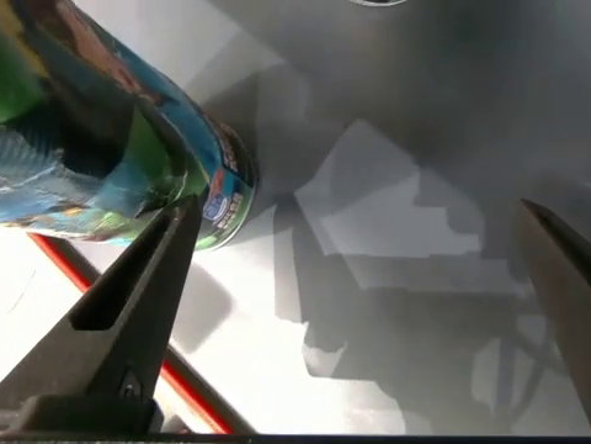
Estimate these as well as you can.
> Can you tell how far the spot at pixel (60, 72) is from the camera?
87mm
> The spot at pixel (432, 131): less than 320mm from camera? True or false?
true
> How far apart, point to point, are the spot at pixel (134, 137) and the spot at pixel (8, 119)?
35mm
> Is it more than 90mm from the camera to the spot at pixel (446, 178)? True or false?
true
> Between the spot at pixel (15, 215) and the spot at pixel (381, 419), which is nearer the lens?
the spot at pixel (15, 215)
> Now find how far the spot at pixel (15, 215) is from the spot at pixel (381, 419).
159mm
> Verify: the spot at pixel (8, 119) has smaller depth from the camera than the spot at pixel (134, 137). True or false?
true
